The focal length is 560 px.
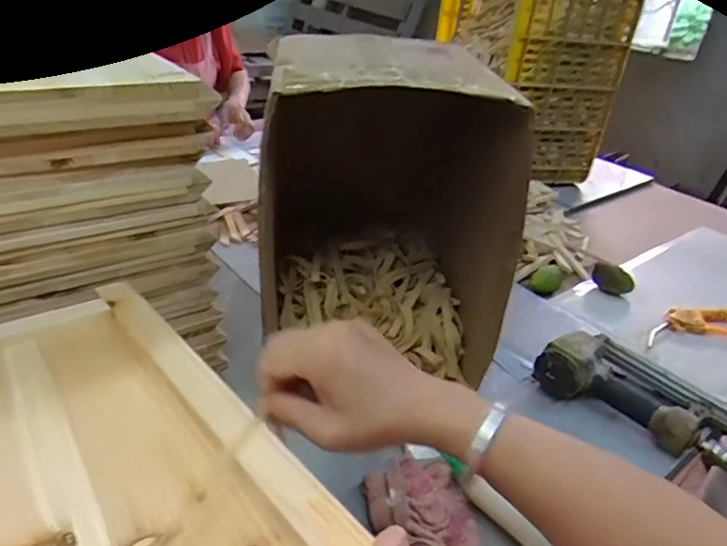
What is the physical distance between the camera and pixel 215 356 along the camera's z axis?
2.295 ft

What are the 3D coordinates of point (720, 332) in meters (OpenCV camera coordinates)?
(0.565, 0.094, 0.886)

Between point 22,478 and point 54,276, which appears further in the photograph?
point 54,276

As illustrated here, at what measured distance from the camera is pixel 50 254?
1.763 feet

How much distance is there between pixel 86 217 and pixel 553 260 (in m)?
0.805

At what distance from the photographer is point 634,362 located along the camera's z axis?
0.784 m

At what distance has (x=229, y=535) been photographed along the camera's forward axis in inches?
11.58

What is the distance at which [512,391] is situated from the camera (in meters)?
0.747

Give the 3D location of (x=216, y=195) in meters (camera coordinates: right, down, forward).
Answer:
(-0.345, -0.182, 1.316)

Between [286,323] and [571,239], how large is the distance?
2.134 feet

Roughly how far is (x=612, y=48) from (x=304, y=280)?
0.875m

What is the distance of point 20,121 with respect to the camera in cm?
46.2

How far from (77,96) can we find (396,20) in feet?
7.935

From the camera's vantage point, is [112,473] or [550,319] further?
[550,319]

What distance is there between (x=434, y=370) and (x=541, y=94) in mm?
744

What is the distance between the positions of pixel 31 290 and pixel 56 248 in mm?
54

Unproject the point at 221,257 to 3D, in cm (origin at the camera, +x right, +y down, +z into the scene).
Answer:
(-25.3, -2.8, 99.9)

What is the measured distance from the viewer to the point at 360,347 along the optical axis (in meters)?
0.361

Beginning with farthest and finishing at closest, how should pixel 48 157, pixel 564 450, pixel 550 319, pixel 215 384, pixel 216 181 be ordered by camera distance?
pixel 216 181 > pixel 550 319 > pixel 48 157 > pixel 215 384 > pixel 564 450

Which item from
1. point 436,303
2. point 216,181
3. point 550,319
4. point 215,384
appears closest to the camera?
point 215,384

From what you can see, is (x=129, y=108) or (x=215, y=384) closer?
(x=215, y=384)

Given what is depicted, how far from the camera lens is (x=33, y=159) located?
487 mm

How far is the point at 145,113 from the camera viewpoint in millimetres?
515
